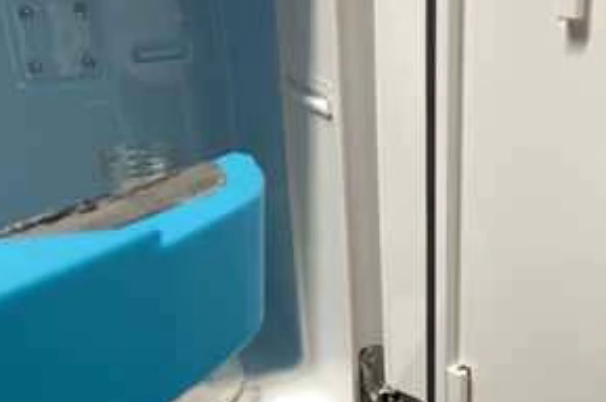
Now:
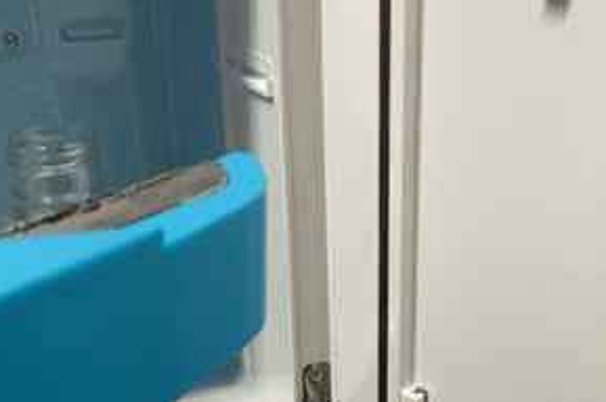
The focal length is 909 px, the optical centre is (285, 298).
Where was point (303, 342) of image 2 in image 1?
[358, 327]
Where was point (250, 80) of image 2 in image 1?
[311, 100]
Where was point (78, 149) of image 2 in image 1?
[161, 163]
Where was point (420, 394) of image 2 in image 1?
[464, 371]
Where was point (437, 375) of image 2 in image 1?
[480, 354]
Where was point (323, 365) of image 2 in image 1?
[377, 347]
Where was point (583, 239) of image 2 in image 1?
[605, 234]
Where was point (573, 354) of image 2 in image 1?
[598, 333]
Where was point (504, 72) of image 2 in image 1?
[534, 93]
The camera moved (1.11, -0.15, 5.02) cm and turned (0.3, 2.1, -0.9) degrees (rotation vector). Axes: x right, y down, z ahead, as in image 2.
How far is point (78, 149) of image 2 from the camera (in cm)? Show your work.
Match in image 1: (161, 163)
Lens distortion: small
Without the rotation = (161, 163) rotated by (-0.3, -2.1, 0.9) degrees = (129, 165)
Parallax in x = 129 - 78 = 51 px
Pixels from centre = 129 - 285 = -156 px
Depth = (focal length · move right - pixels from centre · move ahead) / parallax = (909 · 1.11 - (-156) · 5.02) / 51 = (1008.99 - (-783.12)) / 51 = 1792.11 / 51 = 35.1 cm
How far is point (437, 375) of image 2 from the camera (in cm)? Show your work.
Match in image 1: (480, 354)
Lens distortion: small
Without the rotation = (480, 354) rotated by (-0.3, -2.1, 0.9) degrees = (445, 361)
Parallax in y = 361 - 375 = -14 px
Pixels from centre = 361 - 298 = 63 px
Depth = (focal length · move down - pixels from centre · move ahead) / parallax = (909 · (-0.15) - 63 · 5.02) / (-14) = (-136.35 - 316.26) / (-14) = -452.61 / (-14) = 32.3 cm
